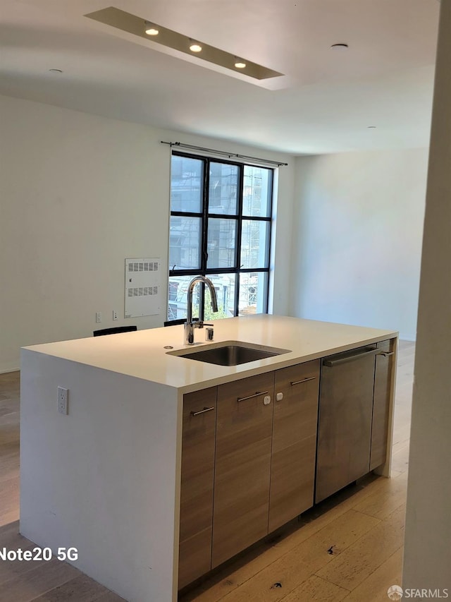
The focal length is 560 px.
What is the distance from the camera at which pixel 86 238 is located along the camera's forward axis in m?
6.26

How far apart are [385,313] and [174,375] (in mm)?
6846

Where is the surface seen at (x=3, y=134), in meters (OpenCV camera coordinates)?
(-2.14, -1.60, 5.41)

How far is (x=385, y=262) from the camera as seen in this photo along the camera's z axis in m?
8.47

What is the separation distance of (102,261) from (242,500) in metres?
4.55

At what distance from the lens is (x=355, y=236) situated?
8.81 m

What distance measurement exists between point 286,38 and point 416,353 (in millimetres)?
2556

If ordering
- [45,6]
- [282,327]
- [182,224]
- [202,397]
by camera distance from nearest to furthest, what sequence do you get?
1. [202,397]
2. [45,6]
3. [282,327]
4. [182,224]

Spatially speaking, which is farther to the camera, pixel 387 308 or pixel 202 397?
pixel 387 308

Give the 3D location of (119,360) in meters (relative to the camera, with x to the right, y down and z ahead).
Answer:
(-0.45, 0.25, 2.37)

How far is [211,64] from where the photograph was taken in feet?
12.5

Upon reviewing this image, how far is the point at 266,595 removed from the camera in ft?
7.22

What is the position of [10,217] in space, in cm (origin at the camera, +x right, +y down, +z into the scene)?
(-211, -82, 554)

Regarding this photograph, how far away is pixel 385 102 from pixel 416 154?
2.91 m

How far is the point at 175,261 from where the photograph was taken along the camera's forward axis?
24.7 ft

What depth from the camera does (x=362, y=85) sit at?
4.73m

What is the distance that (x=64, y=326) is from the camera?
6141mm

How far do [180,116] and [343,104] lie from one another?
5.92ft

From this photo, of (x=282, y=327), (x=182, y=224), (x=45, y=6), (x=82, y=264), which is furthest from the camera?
(x=182, y=224)

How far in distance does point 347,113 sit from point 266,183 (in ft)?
10.8

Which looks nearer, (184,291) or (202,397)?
(202,397)

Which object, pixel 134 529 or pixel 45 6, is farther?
pixel 45 6

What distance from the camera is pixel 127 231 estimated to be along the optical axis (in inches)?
265
